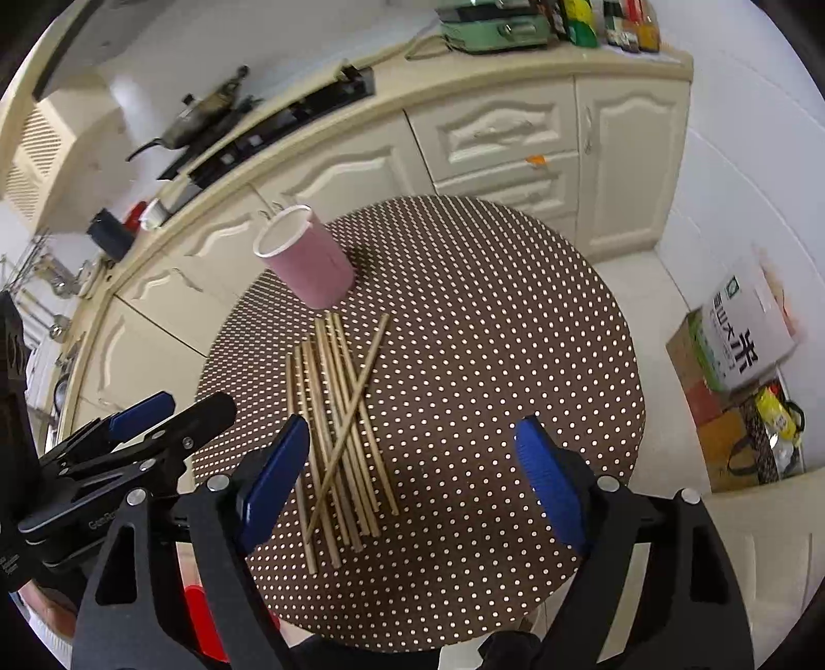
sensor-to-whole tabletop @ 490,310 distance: 30.5 cm.
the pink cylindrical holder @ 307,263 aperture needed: 7.5 cm.
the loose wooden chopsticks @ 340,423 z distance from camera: 29.4 cm.
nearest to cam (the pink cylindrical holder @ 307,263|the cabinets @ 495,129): The pink cylindrical holder.
